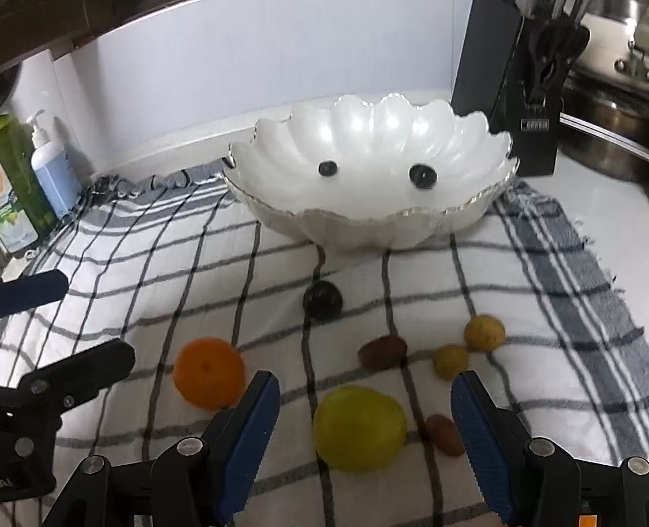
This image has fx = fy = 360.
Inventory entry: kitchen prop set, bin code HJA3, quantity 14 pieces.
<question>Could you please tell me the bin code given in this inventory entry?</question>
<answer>The bin code is HJA3.</answer>
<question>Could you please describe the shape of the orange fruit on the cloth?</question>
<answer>The orange fruit is round.</answer>
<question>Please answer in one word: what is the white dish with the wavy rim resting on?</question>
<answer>Cloth</answer>
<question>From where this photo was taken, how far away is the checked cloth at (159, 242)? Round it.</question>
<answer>It's about 37 centimetres away.</answer>
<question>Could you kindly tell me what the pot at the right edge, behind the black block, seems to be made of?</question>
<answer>It seems to be made of shiny metal.</answer>
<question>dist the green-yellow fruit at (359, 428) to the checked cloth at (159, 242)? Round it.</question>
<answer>My estimate is 31 centimetres.</answer>
